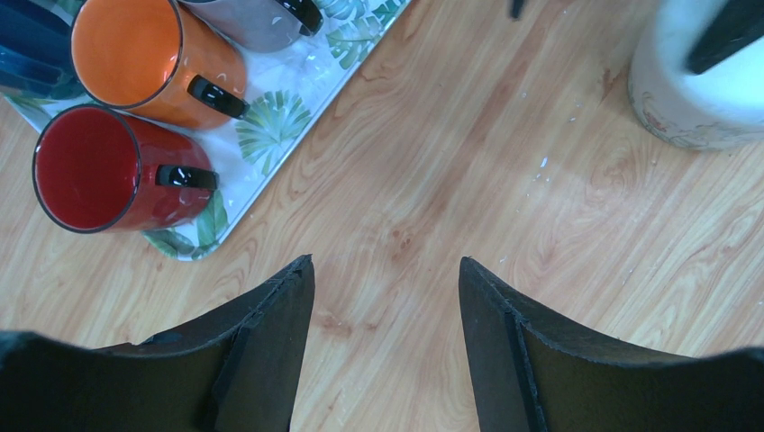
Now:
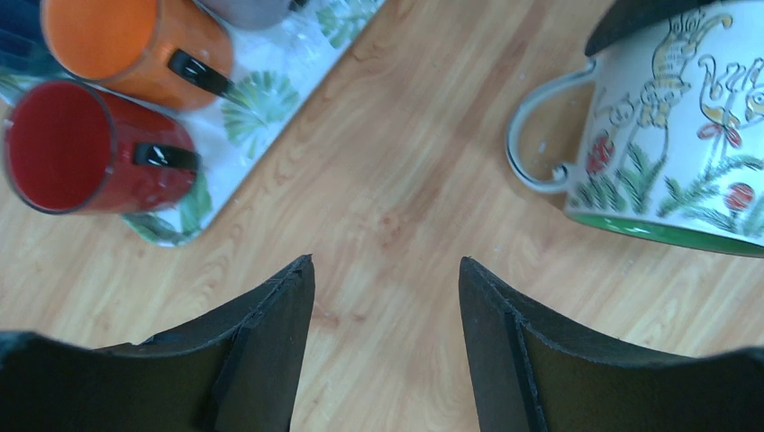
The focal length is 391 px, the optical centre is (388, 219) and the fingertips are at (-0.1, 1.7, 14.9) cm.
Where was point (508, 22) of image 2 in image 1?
[510, 43]
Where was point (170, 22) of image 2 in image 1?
[191, 49]
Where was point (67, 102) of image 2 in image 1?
[93, 126]
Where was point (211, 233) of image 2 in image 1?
[227, 247]
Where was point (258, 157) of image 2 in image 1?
[271, 174]
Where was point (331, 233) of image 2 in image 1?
[344, 246]
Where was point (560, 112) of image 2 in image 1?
[561, 128]
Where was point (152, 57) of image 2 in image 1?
[174, 83]
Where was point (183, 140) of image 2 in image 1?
[200, 158]
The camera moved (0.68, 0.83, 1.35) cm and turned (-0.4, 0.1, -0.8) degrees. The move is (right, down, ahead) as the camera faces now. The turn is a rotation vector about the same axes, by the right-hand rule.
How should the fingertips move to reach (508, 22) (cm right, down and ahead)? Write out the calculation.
In image 1: (510, 43)
Lens distortion: small
Corrected for the turn = (510, 43) rotated by (0.4, -0.1, 0.8) degrees = (512, 42)
Parallax in y = 42 - 22 = 20 px
Pixels from centre = 42 - 219 = -177 px
Depth = (focal length * move down - pixels from centre * move ahead) / parallax = (391 * 0.83 - (-177) * 1.35) / 20 = (324.53 - (-238.95)) / 20 = 563.48 / 20 = 28.2 cm
Right of the camera ≈ 8.7 cm
Down from the camera ≈ -14.4 cm
Offset = (right, down, depth) - fingertips = (8.7, -14.4, 28.2) - (-0.1, 1.7, 14.9) = (8.8, -16.1, 13.3) cm
Between the fingers? no
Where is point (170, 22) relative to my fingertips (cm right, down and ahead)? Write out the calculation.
In image 1: (191, 49)
Lens distortion: small
Corrected for the turn = (191, 49) rotated by (0.4, -0.1, 0.8) degrees = (192, 43)
Parallax in x = 192 - 170 = 22 px
Pixels from centre = 192 - 388 = -196 px
Depth = (focal length * move right - pixels from centre * move ahead) / parallax = (391 * 0.68 - (-196) * 1.35) / 22 = (265.88 - (-264.6)) / 22 = 530.48 / 22 = 24.1 cm
Right of the camera ≈ -13.6 cm
Down from the camera ≈ -12.4 cm
Offset = (right, down, depth) - fingertips = (-13.6, -12.4, 24.1) - (-0.1, 1.7, 14.9) = (-13.5, -14.1, 9.2) cm
Between the fingers? no
